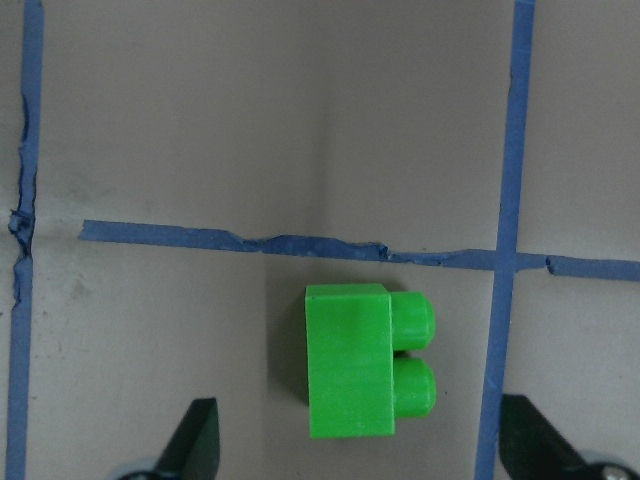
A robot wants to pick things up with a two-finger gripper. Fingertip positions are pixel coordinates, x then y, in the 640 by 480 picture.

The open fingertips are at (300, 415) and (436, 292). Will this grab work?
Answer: Yes

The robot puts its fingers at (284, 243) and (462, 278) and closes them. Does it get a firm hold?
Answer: No

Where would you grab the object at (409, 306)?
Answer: [[285, 350], [448, 346]]

